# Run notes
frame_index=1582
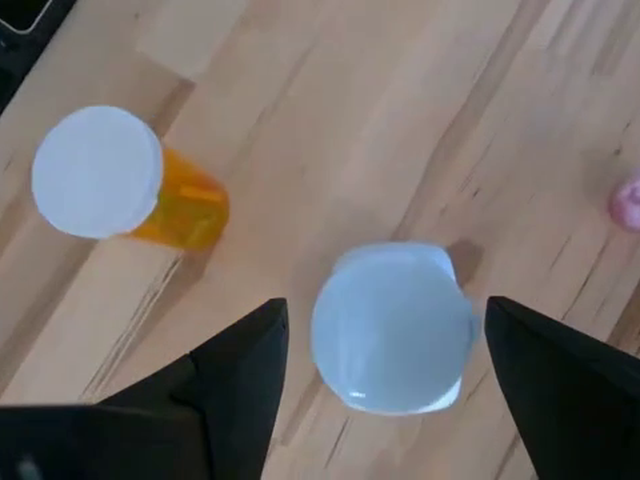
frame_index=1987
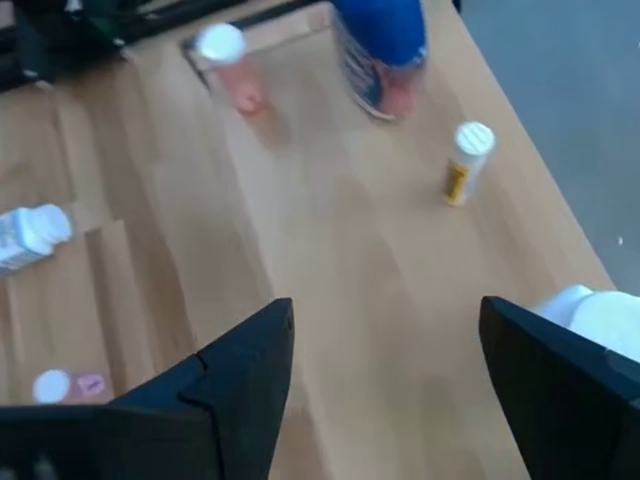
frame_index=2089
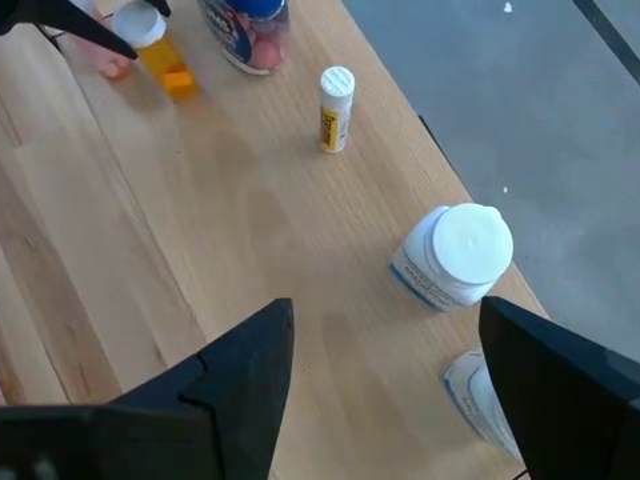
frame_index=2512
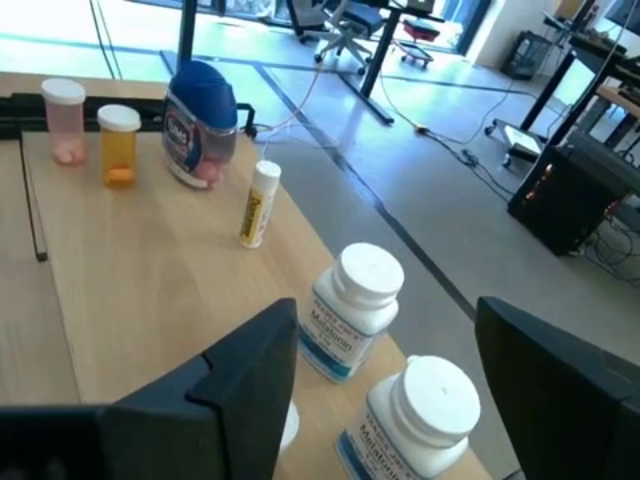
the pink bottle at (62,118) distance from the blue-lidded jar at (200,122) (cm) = 10
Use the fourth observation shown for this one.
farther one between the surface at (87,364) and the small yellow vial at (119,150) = small yellow vial at (119,150)
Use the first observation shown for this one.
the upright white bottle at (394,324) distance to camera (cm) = 10
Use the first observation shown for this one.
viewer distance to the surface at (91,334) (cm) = 21
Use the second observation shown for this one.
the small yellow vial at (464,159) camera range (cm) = 21
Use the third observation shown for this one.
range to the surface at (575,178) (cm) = 136
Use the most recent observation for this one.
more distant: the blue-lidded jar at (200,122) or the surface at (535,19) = surface at (535,19)
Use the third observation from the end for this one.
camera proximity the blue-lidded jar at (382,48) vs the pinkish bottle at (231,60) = blue-lidded jar
